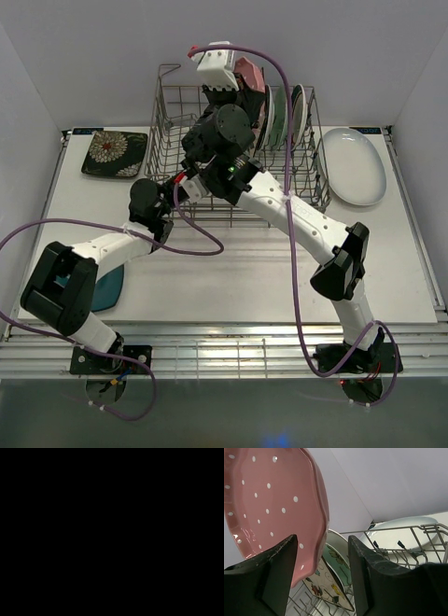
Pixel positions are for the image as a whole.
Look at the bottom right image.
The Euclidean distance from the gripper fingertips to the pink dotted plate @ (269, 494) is 9.2 centimeters.
